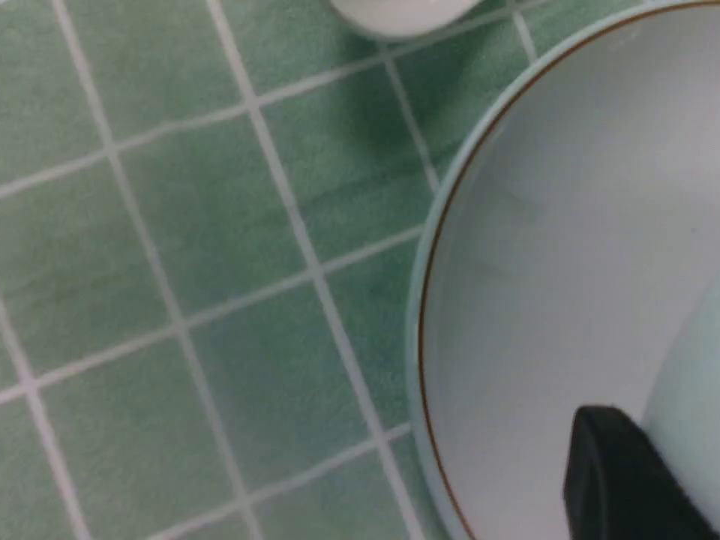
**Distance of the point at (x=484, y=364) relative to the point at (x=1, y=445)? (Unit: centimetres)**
about 12.1 cm

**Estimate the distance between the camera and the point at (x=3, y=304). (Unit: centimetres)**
about 17.4 cm

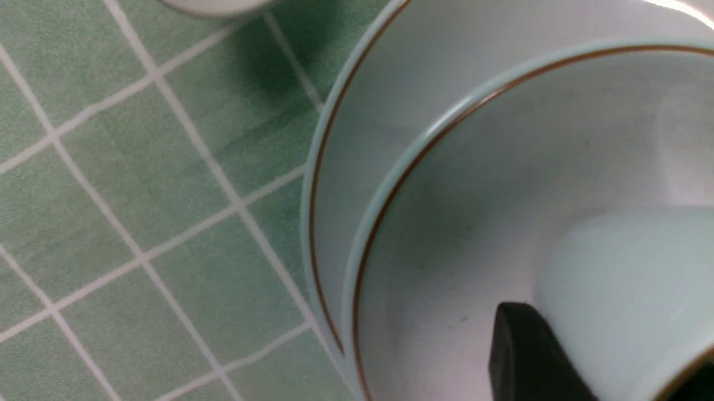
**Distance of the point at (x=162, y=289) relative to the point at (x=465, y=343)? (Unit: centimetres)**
about 10.2 cm

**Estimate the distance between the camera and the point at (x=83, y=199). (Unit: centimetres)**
about 16.6 cm

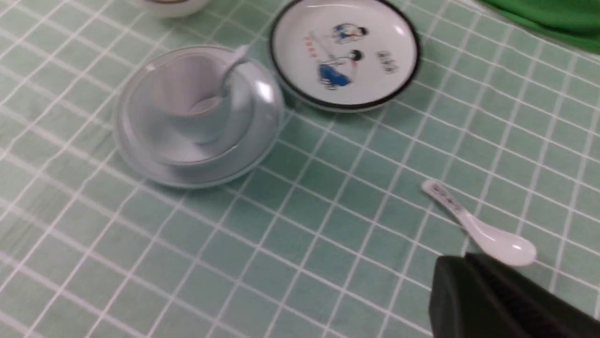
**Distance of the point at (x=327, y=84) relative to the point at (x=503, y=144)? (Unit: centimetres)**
about 22.0 cm

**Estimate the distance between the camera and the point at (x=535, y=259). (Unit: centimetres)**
about 43.5 cm

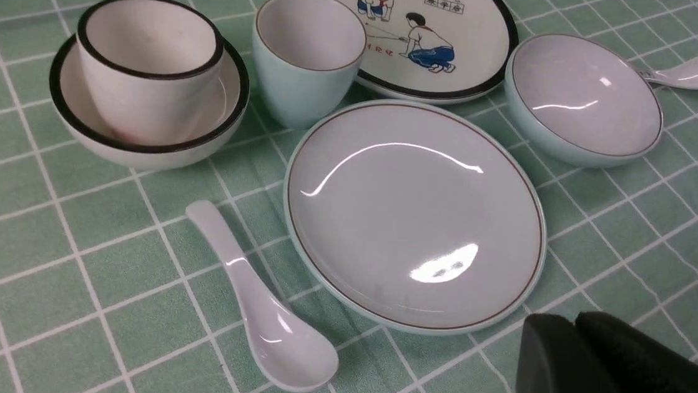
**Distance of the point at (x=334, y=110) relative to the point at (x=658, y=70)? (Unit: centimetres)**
about 32.9 cm

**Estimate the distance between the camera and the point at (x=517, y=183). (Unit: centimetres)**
about 40.7 cm

